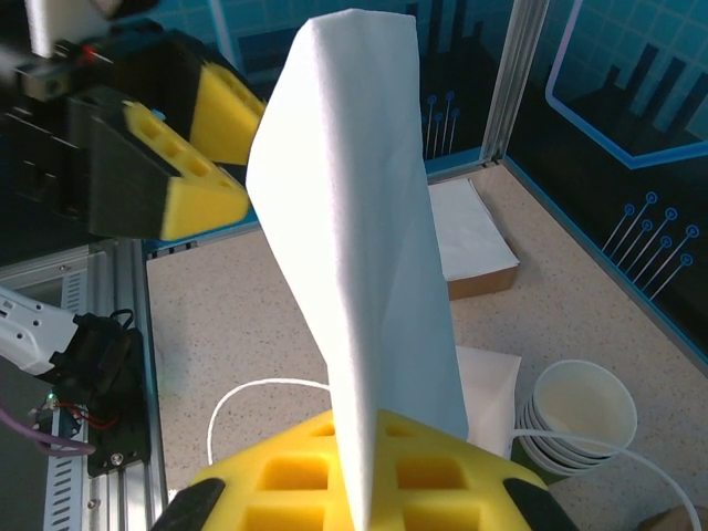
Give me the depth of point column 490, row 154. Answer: 932 millimeters
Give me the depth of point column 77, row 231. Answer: 740 millimeters
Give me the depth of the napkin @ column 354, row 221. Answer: 65 millimeters
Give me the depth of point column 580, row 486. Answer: 500 millimeters
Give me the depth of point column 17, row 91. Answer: 171 millimeters
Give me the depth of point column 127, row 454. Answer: 524 millimeters
